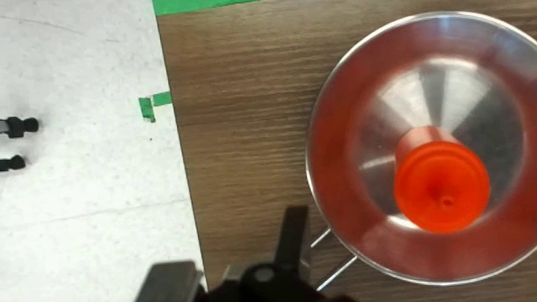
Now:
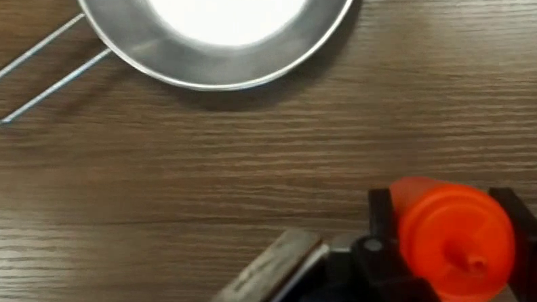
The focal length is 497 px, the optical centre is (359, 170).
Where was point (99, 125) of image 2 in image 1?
out of view
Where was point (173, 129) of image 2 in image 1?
[404, 299]
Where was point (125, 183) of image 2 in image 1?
out of view
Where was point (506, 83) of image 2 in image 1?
out of view
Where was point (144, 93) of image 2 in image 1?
[376, 272]
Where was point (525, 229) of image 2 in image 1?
on the gripper
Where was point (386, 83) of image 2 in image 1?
out of view
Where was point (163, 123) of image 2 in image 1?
[395, 296]
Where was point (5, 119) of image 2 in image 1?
out of view
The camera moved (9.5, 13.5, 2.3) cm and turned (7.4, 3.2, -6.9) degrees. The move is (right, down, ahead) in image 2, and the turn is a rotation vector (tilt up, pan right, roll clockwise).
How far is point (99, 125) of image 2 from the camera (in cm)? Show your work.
Match in image 1: out of view, so can't triangulate
Depth by eye ≈ 25.6 cm
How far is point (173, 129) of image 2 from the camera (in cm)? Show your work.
Match in image 1: (404, 299)
Lens distortion: small
Corrected for the turn = (404, 299) rotated by (-7.4, -3.2, 6.9) degrees = (357, 373)
Parallax in y = 373 − 129 = 244 px
Pixels from centre = 373 − 170 = 203 px
Depth = (focal length × move down − pixels from centre × move ahead) / parallax = (497 × 13.5 − 203 × 2.3) / 244 = (6709.5 − 466.9) / 244 = 6242.6 / 244 = 25.6 cm
